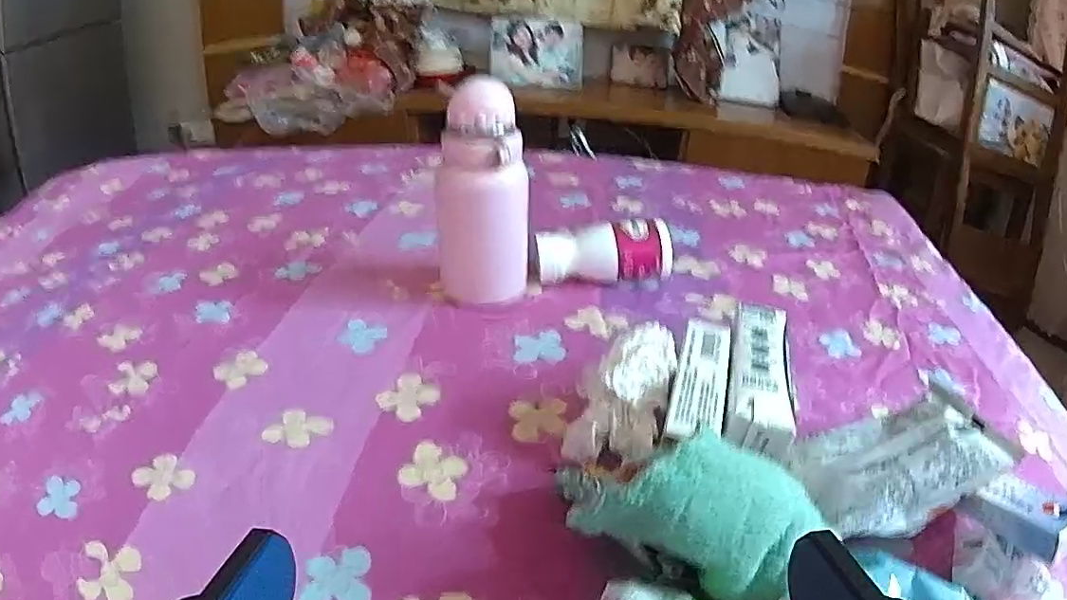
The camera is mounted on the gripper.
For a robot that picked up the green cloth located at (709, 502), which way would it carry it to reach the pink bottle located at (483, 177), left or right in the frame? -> left
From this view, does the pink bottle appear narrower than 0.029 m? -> no
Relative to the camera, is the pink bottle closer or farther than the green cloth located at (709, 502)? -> farther
